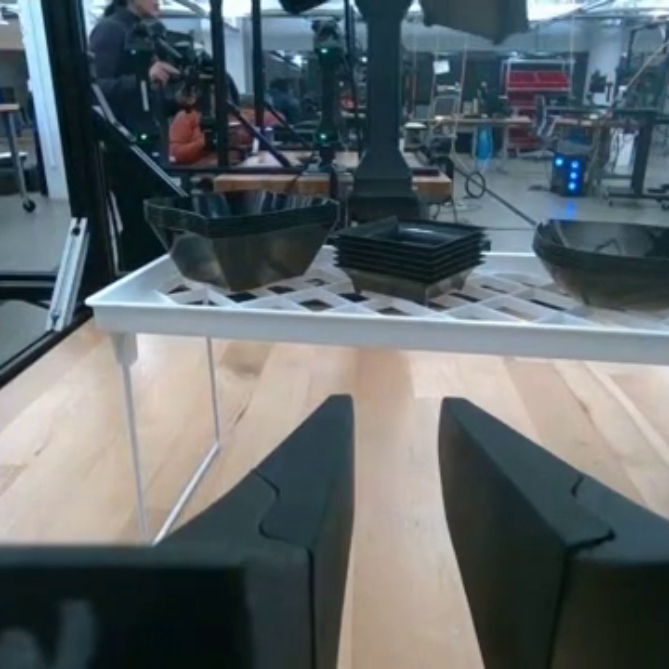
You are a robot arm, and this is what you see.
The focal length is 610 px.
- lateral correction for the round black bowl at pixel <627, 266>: Right.
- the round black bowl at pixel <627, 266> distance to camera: 28.5 centimeters.
